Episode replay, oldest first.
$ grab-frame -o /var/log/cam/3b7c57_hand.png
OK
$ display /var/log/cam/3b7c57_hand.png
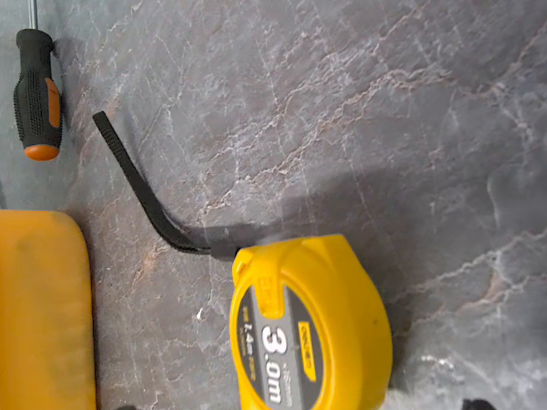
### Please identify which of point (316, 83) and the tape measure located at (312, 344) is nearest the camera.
the tape measure located at (312, 344)

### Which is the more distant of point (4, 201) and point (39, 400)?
point (4, 201)

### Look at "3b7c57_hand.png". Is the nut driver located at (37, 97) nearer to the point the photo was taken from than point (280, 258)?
no

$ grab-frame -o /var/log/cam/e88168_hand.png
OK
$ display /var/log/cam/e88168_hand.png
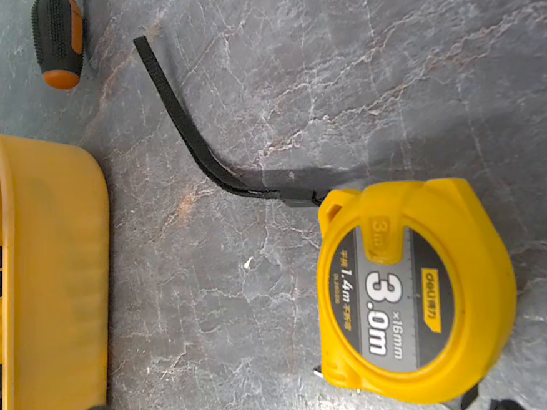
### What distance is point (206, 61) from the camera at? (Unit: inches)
8.7 inches

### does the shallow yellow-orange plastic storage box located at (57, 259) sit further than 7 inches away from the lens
yes

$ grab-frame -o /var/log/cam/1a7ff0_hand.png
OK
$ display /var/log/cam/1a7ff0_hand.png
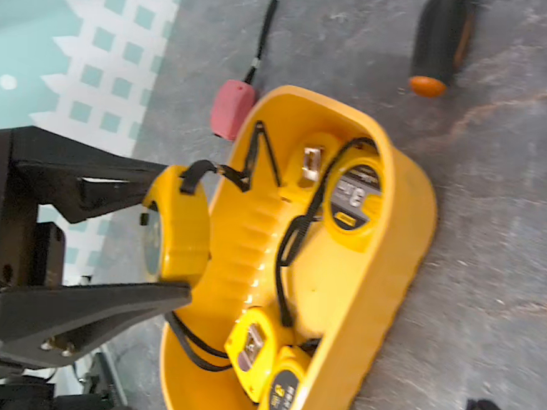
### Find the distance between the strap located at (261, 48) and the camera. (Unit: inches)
18.0 inches

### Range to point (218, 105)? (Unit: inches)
18.7 inches

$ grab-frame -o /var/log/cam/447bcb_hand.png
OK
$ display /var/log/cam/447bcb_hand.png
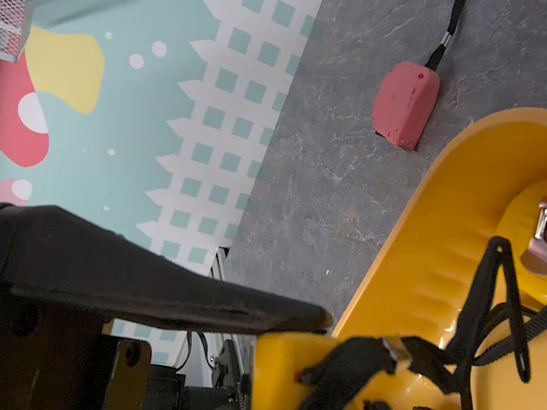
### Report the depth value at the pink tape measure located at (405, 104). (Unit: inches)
12.6 inches

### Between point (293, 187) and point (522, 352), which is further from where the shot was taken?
point (293, 187)

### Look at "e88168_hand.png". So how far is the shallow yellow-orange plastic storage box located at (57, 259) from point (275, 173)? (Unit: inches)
5.9 inches

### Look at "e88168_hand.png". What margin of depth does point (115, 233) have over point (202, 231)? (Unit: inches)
2.4 inches

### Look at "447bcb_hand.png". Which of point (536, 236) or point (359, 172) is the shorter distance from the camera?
point (536, 236)

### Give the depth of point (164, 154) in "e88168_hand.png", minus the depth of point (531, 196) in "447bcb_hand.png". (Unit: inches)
2.1 inches

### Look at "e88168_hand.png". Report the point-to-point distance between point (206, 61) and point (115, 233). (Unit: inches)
5.2 inches

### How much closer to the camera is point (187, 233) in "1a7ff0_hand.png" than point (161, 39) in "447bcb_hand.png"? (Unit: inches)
16.2 inches

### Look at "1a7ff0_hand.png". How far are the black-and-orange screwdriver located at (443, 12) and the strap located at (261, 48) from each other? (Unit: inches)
9.7 inches

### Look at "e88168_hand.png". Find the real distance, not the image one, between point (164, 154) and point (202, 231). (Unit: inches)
2.1 inches

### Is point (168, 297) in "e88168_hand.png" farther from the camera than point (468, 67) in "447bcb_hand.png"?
no

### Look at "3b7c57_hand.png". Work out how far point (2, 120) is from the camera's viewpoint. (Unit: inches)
18.6 inches

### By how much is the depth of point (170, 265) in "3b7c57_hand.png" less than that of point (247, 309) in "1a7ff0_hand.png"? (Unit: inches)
4.0 inches

